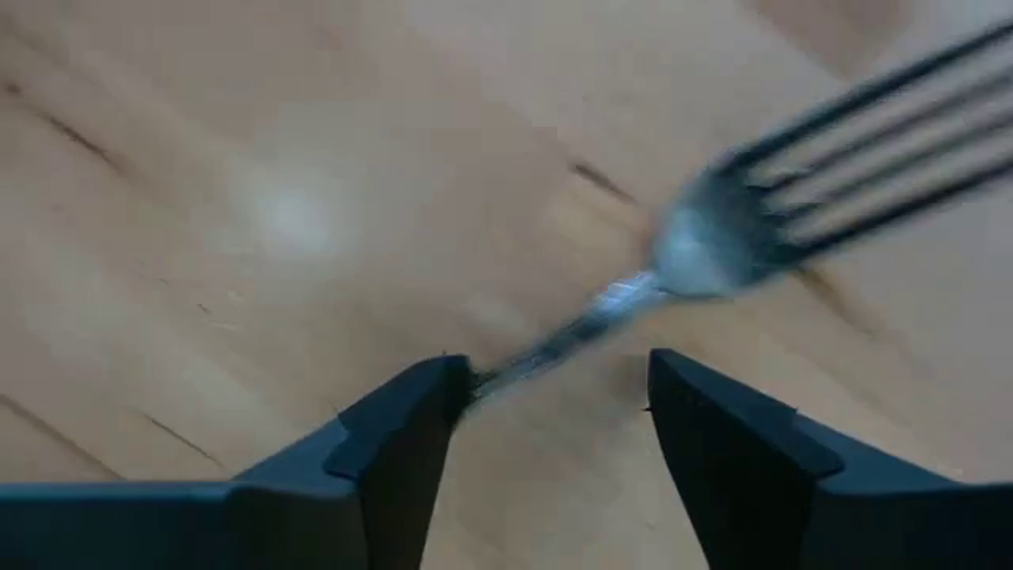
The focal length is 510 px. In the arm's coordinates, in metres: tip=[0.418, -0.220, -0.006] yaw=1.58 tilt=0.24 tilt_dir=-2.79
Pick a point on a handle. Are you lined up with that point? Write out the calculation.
Handle: at (531, 352)
Going straight down, the gripper lands at: (556, 372)
Error right in the picture ≈ -0.005 m
Error up in the picture ≈ 0.005 m
Picture right, in the arm's axes = (cos(yaw), sin(yaw)) = (cos(1.58), sin(1.58)) = (-0.009, 1.000)
Picture up, in the arm's axes = (-sin(yaw), cos(yaw)) = (-1.000, -0.009)
Move = error right * picture right + error up * picture up = -0.005 * (-0.009, 1.000) + 0.005 * (-1.000, -0.009) = (-0.005, -0.005) m
Goal = tip + move = (0.418, -0.220) + (-0.005, -0.005) = (0.413, -0.225) m
Distance to move = sqrt((-0.005)^2 + (-0.005)^2) = 0.007 m
Lined up (within 0.02 m)? 0.007 < 0.02, so yes
